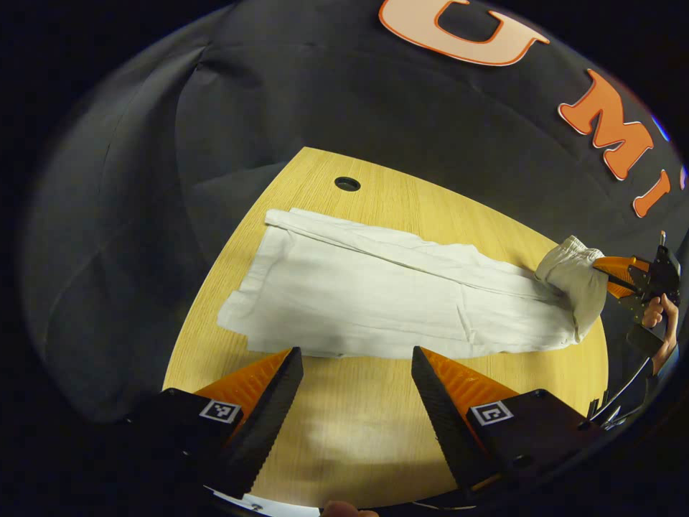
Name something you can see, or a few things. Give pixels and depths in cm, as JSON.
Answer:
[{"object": "white trousers", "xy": [387, 298], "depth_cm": 29.8}]

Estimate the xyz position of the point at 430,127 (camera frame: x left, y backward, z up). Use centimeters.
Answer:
(-18.2, -39.7, 32.5)

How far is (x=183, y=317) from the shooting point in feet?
1.916

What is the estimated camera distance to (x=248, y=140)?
43.1 centimetres

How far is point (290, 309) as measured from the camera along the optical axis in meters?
0.254

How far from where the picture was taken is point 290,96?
1.218 ft

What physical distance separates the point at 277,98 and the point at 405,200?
0.394 m

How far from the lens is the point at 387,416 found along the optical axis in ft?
0.629

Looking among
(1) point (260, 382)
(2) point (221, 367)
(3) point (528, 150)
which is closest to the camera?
(1) point (260, 382)

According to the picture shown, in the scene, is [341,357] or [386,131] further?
[386,131]

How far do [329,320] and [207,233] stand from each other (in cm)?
44.4

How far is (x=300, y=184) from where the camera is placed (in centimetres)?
42.5

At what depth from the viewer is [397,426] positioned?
183 millimetres

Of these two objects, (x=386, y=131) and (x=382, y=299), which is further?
(x=386, y=131)

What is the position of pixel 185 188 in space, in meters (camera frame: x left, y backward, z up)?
(0.345, -0.388, 0.172)

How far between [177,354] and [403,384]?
25.8 centimetres

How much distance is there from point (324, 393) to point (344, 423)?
44mm

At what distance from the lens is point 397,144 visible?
1.535 feet
